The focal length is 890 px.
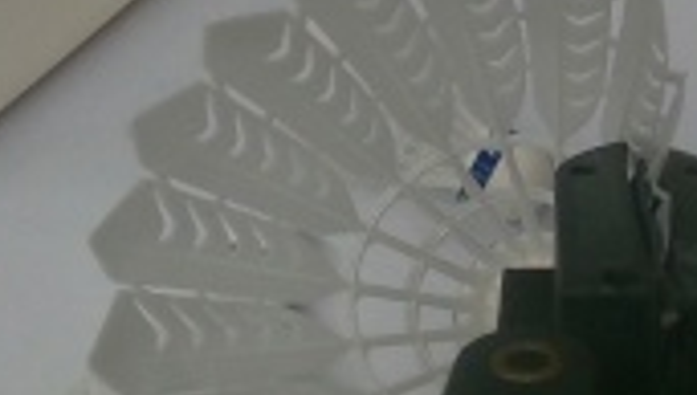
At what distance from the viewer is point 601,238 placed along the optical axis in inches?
3.43

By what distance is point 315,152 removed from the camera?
0.17m

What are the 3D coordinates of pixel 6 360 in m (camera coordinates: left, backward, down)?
(0.096, -0.285, 0.047)

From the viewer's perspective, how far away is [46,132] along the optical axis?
1.041 feet

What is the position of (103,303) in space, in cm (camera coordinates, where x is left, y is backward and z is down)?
(7.0, -28.6, 3.1)

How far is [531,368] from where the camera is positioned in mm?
73

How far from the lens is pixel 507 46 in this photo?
16.5 centimetres

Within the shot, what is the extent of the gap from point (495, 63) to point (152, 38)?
0.19 meters

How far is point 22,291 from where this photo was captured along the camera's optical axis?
293 mm

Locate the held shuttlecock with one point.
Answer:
(315,221)

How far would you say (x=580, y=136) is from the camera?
0.16m

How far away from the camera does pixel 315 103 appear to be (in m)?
0.17

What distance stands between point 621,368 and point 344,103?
0.330 ft
